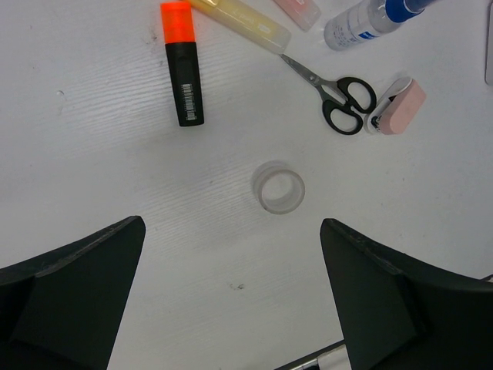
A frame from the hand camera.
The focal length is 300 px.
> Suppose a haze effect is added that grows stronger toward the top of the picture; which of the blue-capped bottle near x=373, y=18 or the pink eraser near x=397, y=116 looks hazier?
the blue-capped bottle
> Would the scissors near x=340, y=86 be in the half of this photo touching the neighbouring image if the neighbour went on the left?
no
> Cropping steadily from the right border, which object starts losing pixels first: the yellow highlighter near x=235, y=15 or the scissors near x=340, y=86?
the scissors
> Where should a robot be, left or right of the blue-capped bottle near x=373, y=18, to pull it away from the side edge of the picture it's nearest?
left
